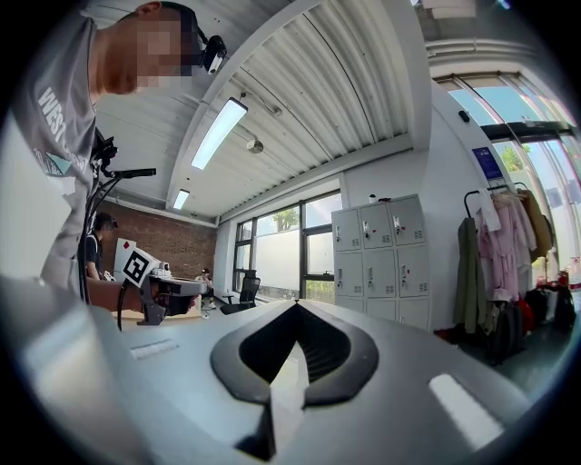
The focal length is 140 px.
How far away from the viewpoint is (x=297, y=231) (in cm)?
289.5

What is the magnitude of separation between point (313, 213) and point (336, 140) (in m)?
1.40

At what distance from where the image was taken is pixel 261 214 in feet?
12.37

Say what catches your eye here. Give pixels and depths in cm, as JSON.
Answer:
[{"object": "locker bank", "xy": [381, 259], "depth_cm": 108.7}]

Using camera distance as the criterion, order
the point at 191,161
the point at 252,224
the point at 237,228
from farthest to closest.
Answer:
1. the point at 237,228
2. the point at 252,224
3. the point at 191,161

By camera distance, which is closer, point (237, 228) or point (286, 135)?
point (286, 135)

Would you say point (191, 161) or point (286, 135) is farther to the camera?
point (191, 161)

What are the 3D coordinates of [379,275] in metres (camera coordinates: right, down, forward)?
(0.790, 0.398, 1.066)

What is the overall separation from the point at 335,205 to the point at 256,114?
73.64 inches

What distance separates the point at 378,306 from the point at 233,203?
401.5 centimetres

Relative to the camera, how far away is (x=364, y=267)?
1.17 m

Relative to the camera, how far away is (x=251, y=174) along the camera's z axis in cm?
250.3

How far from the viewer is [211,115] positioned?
49.56 inches

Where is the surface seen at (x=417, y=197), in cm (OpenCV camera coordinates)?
(114.1, -30.2, 96.6)

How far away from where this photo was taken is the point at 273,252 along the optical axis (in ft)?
10.71

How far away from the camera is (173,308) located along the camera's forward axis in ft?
0.81

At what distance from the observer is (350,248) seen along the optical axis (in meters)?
1.30

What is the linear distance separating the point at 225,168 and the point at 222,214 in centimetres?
280.2
